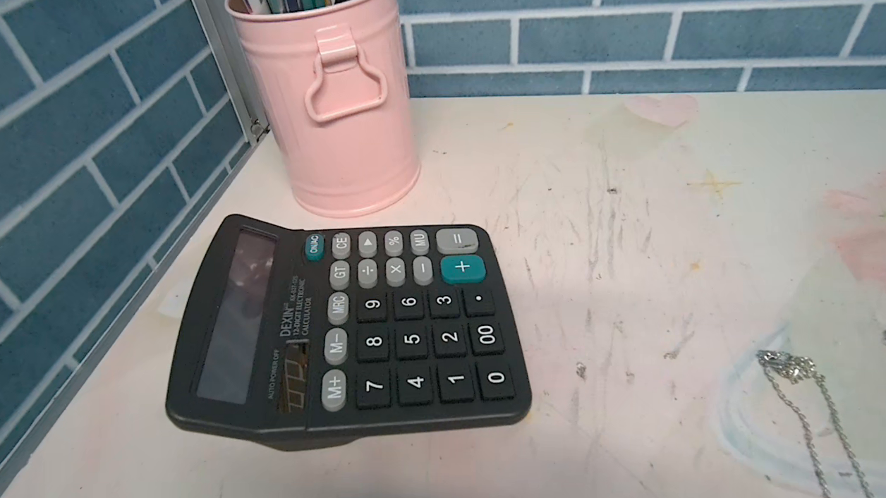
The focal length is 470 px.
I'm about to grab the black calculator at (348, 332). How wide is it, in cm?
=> About 14.9 cm.
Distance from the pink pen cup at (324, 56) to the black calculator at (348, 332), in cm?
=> About 13.3 cm.
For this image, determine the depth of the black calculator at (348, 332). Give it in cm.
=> About 21.8 cm.
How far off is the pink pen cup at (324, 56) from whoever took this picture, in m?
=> About 0.243 m.
